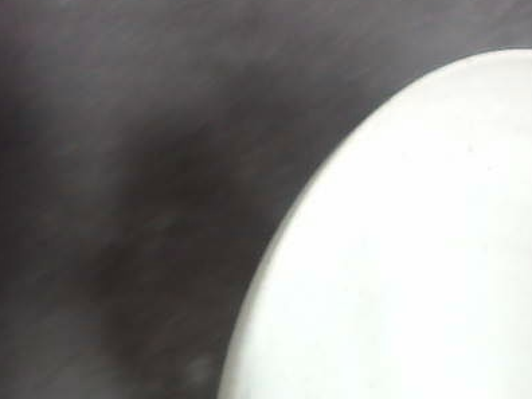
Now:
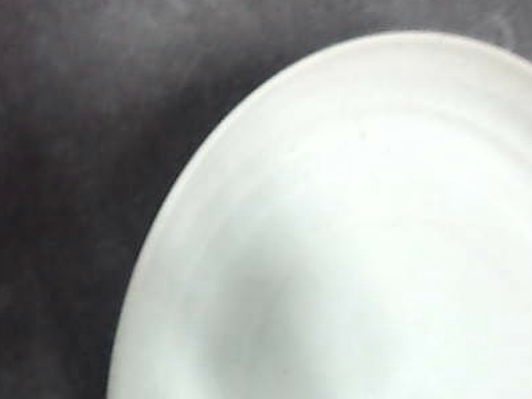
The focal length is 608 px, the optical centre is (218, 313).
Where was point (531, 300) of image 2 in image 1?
out of view
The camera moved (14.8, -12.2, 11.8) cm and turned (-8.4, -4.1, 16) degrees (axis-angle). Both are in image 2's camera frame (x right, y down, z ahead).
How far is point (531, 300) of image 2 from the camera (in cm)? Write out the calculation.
Match in image 1: out of view, so can't triangulate
Estimated depth: about 20.4 cm
